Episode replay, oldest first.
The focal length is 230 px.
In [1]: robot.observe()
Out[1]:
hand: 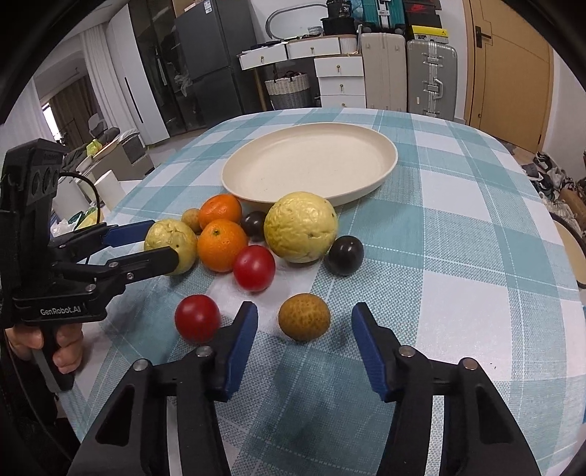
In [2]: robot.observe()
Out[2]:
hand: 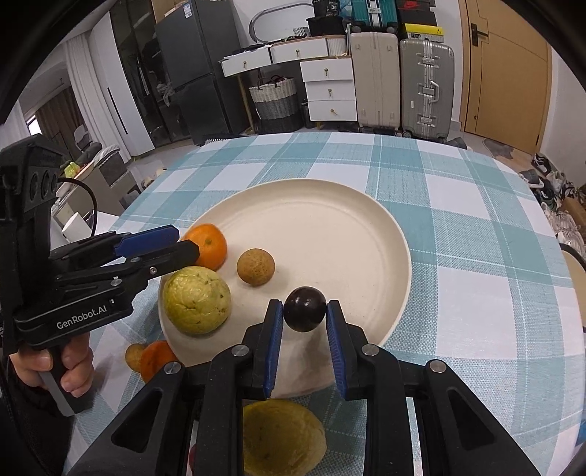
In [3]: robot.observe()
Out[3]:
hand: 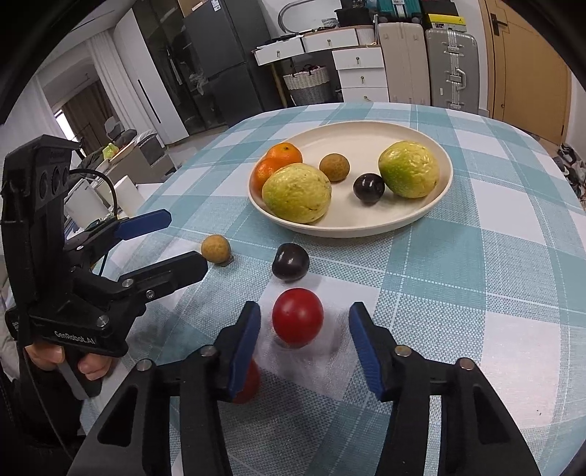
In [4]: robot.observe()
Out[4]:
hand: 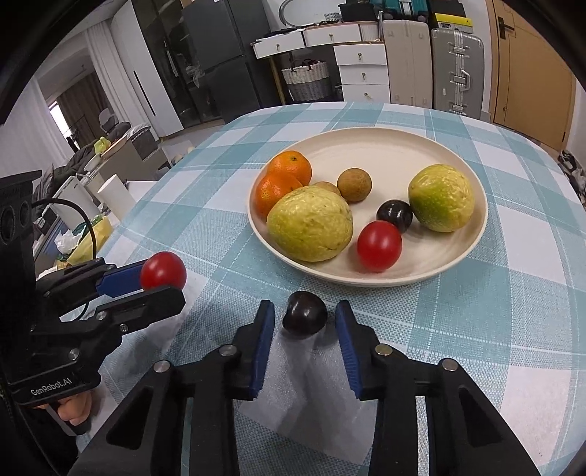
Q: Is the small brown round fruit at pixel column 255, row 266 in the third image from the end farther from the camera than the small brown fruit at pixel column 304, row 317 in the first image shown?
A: Yep.
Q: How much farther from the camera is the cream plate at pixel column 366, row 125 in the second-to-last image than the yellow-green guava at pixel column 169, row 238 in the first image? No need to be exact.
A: 10 centimeters.
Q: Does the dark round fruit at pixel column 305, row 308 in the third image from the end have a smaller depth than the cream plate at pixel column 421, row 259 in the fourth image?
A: Yep.
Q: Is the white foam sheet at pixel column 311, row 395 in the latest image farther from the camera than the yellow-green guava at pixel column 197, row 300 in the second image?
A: Nope.
